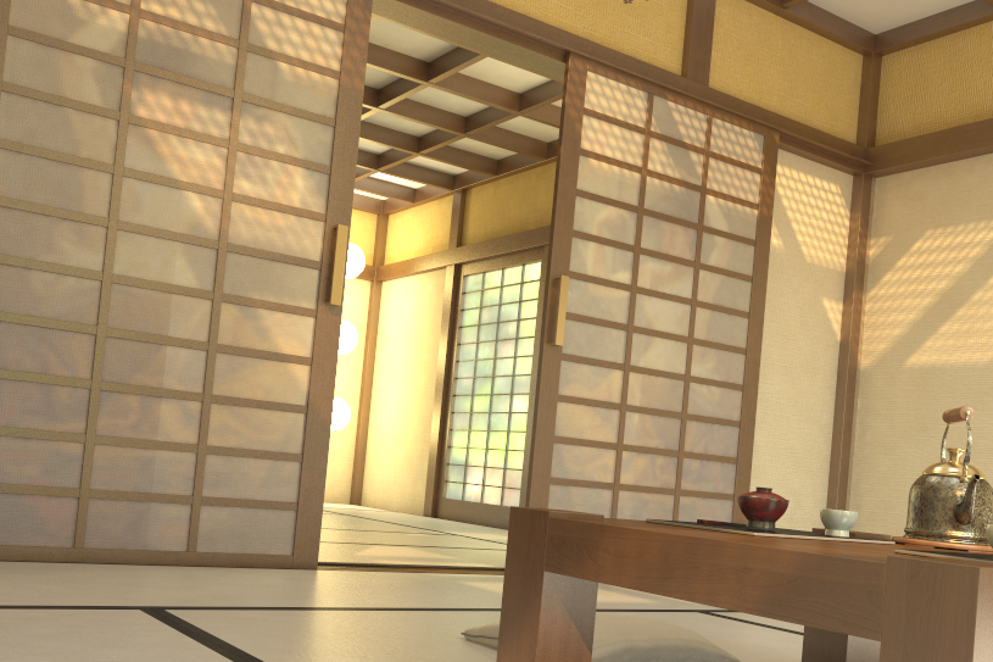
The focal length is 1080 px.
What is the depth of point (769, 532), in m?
2.16
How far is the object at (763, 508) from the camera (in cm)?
212.9
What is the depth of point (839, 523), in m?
2.16
